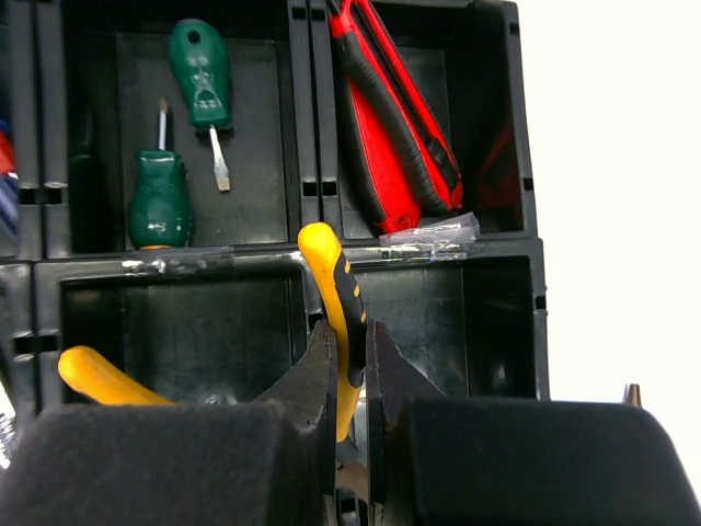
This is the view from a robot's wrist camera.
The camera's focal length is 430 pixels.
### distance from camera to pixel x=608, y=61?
Roughly 35.5 cm.

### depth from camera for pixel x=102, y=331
21.6 cm, roughly.

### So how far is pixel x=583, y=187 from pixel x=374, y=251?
~22.4 cm

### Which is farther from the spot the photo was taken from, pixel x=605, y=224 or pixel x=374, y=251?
Pixel x=605, y=224 is the more distant one.

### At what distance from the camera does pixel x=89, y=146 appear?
Close to 21.2 cm.

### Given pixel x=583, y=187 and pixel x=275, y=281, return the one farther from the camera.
The more distant is pixel x=583, y=187.

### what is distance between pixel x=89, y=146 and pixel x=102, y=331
Around 9.3 cm, point to point.

